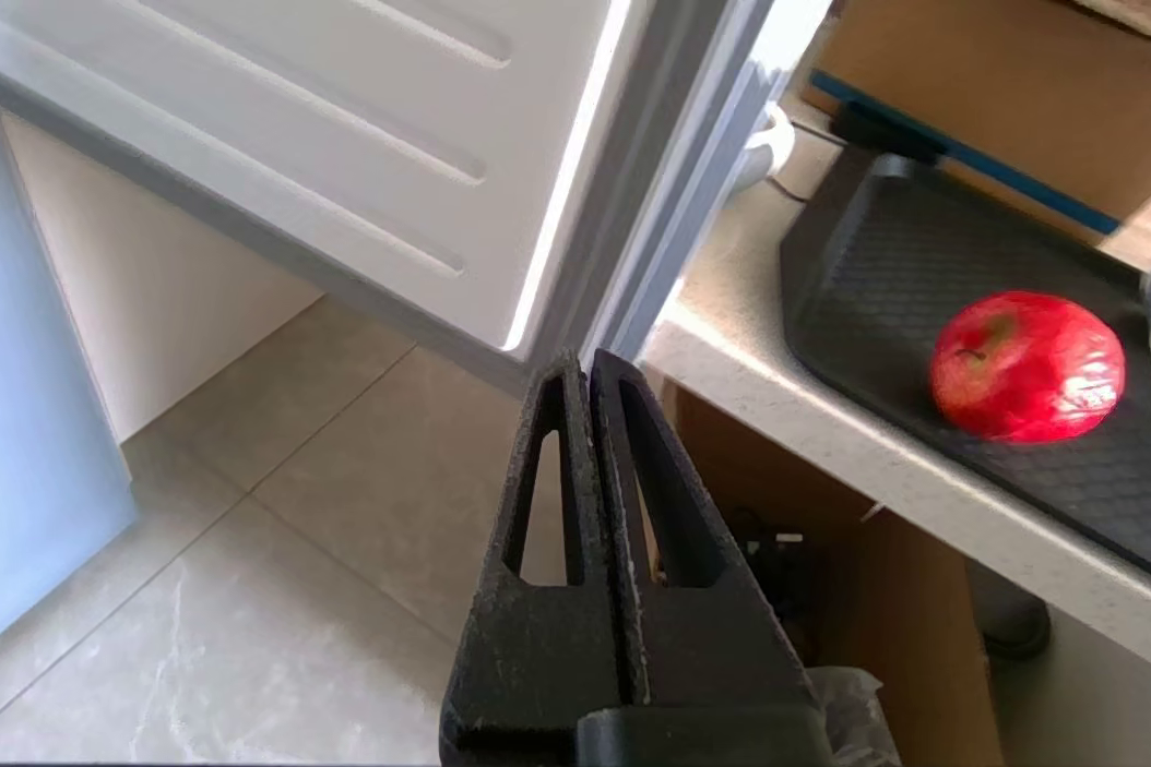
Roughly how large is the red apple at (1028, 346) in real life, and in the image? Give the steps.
Physical size ≈ 7.6 cm
Endpoints: (1028, 291), (1028, 443)
Size in the image = 443 - 291 = 152 px
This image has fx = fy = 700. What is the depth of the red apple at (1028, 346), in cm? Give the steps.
Depth = focal length · physical size / size in the image = 700 · 7.6 / 152 = 35.0 cm
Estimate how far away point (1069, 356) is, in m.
0.329
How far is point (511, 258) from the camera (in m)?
0.314
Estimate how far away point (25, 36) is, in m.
0.364
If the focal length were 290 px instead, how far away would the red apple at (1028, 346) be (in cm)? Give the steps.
Depth = focal length · physical size / size in the image = 290 · 7.6 / 152 = 14.5 cm
